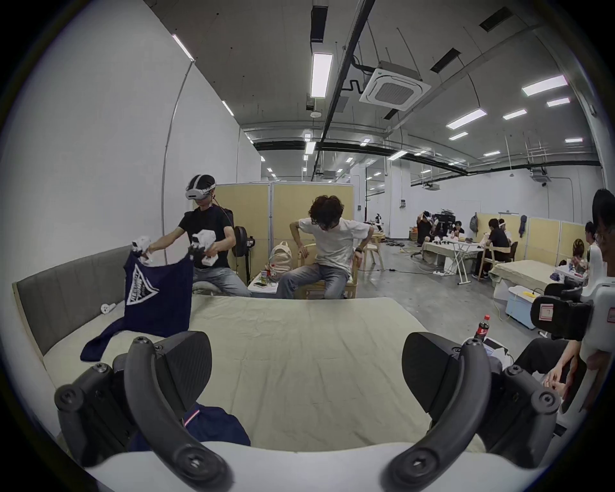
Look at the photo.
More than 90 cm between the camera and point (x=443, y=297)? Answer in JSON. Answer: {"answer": true}
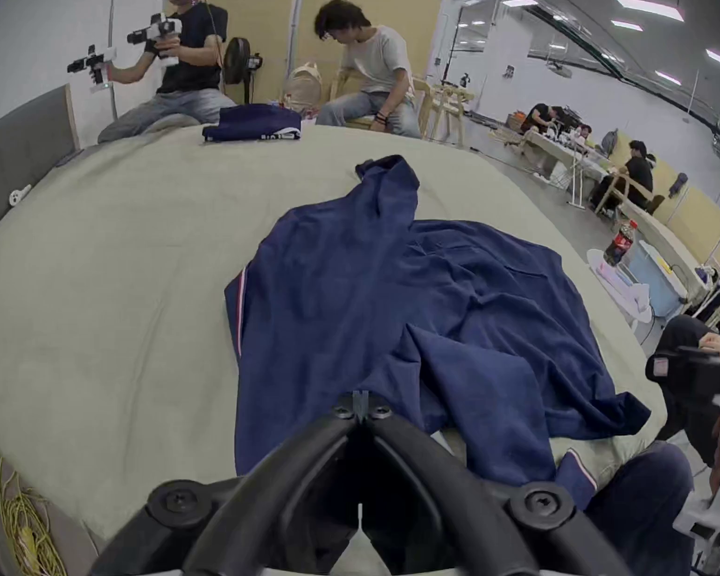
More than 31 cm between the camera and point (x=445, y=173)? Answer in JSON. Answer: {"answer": true}
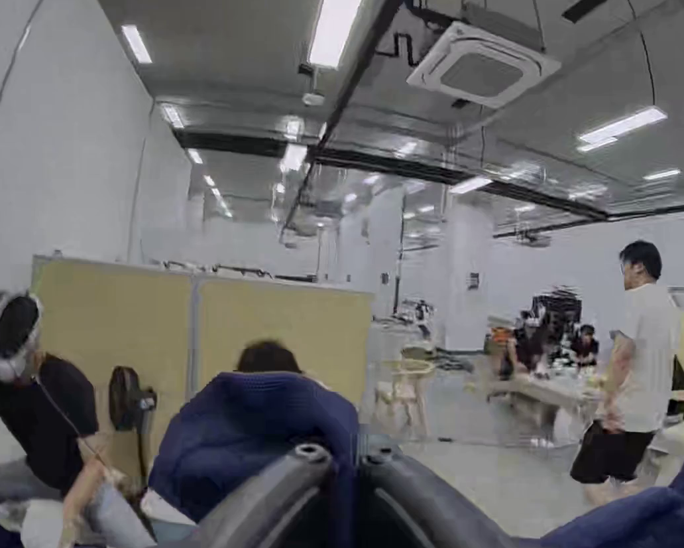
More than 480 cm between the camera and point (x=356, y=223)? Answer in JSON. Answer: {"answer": true}
